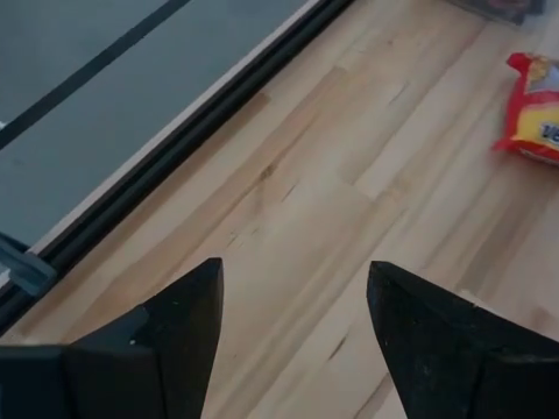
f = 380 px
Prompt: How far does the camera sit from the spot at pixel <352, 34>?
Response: 16.1 inches

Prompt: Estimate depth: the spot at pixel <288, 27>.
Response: 15.4 inches

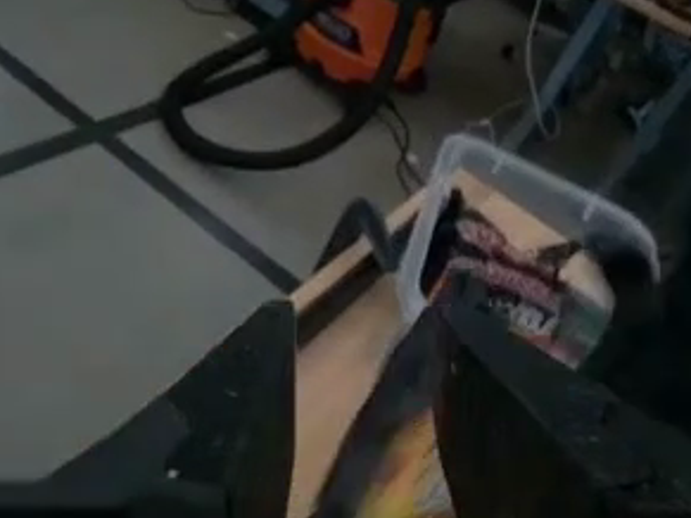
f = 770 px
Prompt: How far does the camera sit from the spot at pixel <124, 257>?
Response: 70.8 inches

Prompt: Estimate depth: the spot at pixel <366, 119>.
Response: 95.9 inches

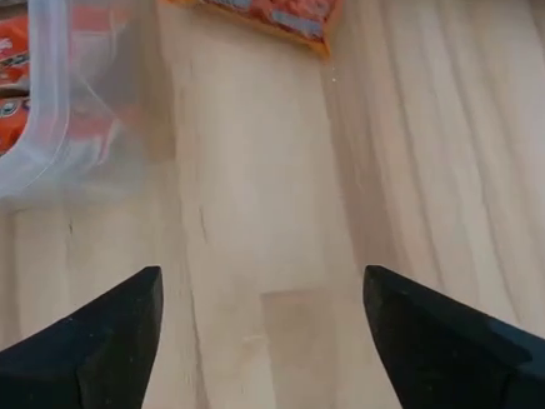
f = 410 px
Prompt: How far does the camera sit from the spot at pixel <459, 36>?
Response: 11.6 inches

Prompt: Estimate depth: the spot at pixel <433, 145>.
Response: 11.2 inches

